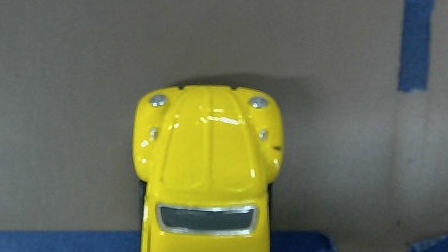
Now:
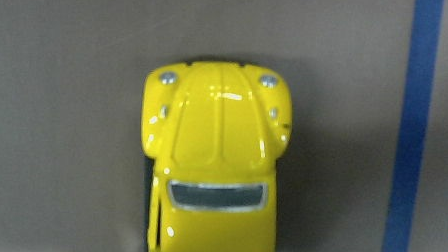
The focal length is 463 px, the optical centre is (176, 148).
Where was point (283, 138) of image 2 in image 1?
moved
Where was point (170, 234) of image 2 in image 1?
moved
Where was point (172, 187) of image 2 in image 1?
moved
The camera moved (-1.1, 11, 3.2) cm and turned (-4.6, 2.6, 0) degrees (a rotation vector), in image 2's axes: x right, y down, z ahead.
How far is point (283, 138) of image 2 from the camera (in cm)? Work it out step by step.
In image 1: it moved, so can't triangulate
Depth ~ 14.2 cm
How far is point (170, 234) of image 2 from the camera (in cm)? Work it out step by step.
In image 1: it moved, so can't triangulate
Depth ~ 13.7 cm
